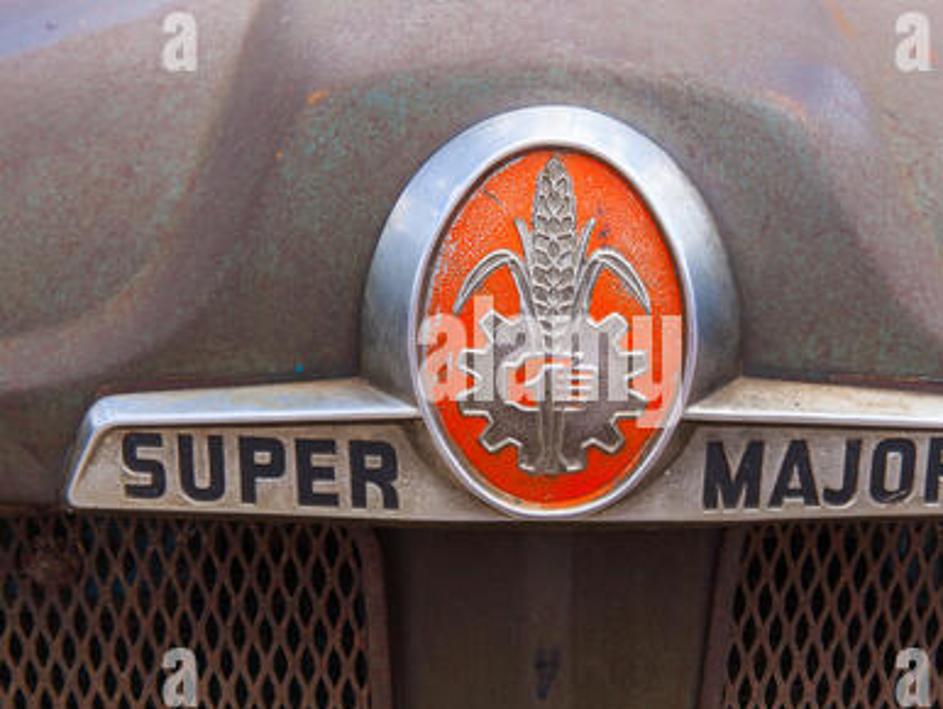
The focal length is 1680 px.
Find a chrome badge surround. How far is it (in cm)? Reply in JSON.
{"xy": [411, 414], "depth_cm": 56.3}
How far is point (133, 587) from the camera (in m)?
0.662
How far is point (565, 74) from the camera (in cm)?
57.1
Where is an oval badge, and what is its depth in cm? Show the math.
Position in the image: (550, 331)
Endpoints: (546, 512), (555, 150)
Span in pixels = sqrt((555 - 546)^2 + (512 - 150)^2) = 362 px
Actual span: about 12.1 cm
Distance from the camera = focal length * actual span / span in pixels = 1680 * 12.1 / 362 = 56.2 cm
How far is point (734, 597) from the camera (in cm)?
65.6
